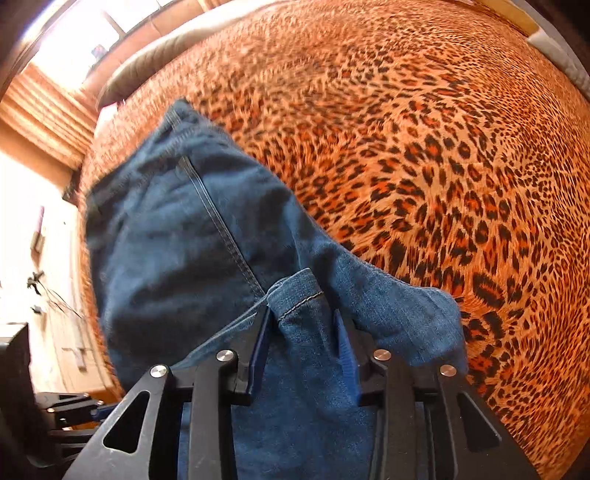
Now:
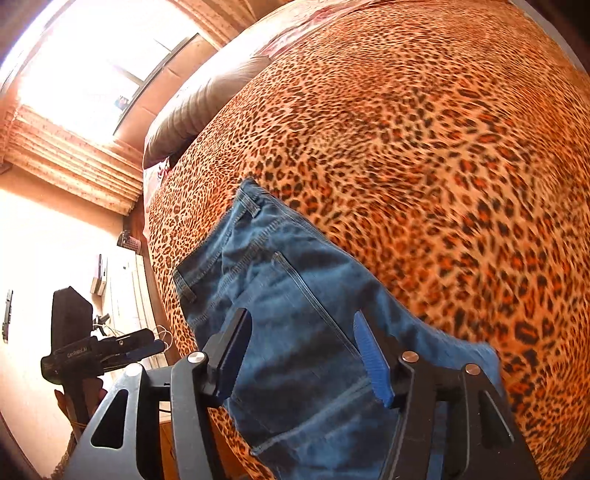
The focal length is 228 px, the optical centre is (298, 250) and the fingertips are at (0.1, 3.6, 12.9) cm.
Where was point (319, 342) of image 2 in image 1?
[209, 261]
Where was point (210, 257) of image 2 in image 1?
[124, 175]
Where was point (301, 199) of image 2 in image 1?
[228, 120]
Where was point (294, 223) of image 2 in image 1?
[209, 131]
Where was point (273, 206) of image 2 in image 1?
[194, 118]
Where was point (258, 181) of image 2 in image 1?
[192, 105]
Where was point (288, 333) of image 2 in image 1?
[175, 246]
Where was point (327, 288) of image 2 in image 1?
[225, 190]
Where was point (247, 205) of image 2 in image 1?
[172, 119]
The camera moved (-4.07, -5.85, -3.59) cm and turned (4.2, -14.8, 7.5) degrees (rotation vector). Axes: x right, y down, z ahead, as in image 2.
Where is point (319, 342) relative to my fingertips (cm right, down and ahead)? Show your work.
Match in image 1: (209, 261)
Lens distortion: too large to triangulate
Depth ~ 18.7 cm
Right of the camera ~ 1.9 cm
Down from the camera ~ 8.0 cm
Offset = (right, down, depth) - fingertips = (1.9, 8.0, 18.7) - (0.1, 3.6, 12.9) = (1.8, 4.4, 5.8) cm
If I closed now, would that point be between the fingertips? no
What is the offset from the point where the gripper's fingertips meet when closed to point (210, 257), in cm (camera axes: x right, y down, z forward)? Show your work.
Match in image 1: (124, 175)
Lens distortion: too large to triangulate
Depth ~ 29.2 cm
Right of the camera ~ -11.8 cm
Down from the camera ~ 0.9 cm
Offset = (right, down, depth) - fingertips = (-11.8, 0.9, 29.2) - (0.1, 3.6, 12.9) = (-11.9, -2.7, 16.3) cm
If I closed now, would that point be between the fingertips? no
